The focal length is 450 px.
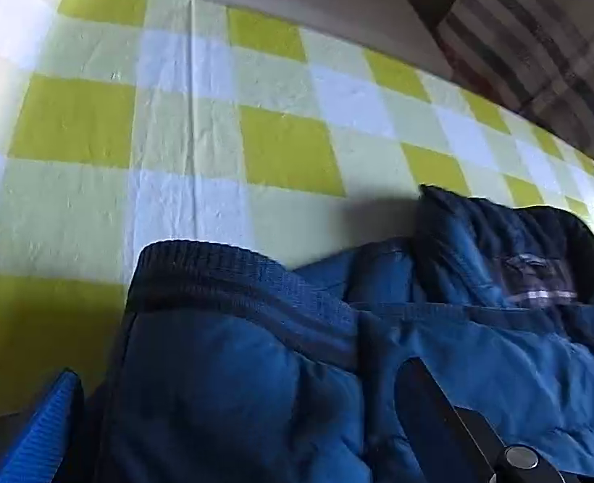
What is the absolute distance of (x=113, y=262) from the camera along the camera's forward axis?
0.541ft

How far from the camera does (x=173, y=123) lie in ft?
0.696

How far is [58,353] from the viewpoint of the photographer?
13.8cm

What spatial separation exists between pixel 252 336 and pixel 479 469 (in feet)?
0.231

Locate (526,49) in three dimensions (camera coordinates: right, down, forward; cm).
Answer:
(48.8, -39.7, 78.4)

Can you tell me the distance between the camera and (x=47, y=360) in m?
0.135

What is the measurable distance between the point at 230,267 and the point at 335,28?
0.618 meters

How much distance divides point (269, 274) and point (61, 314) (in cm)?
8.1

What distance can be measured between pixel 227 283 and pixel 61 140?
0.389ft

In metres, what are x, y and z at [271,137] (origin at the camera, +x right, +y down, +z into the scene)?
(-0.013, -0.056, 0.238)

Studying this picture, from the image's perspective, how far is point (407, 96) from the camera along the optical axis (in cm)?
32.6

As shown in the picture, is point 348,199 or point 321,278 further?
point 348,199

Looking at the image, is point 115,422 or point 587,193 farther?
point 587,193

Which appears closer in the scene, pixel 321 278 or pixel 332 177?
pixel 321 278

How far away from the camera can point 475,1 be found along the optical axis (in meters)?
0.785

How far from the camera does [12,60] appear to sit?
17.6cm

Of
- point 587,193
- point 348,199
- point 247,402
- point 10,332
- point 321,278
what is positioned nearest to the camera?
point 247,402

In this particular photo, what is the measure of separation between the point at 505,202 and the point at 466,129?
2.79 inches

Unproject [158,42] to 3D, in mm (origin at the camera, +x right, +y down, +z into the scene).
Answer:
(-80, -119, 238)

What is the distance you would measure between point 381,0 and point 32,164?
839mm

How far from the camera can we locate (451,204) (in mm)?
239

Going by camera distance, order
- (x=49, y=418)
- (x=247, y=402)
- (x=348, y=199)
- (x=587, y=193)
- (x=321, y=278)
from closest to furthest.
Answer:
(x=49, y=418) → (x=247, y=402) → (x=321, y=278) → (x=348, y=199) → (x=587, y=193)

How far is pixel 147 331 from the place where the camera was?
112 mm
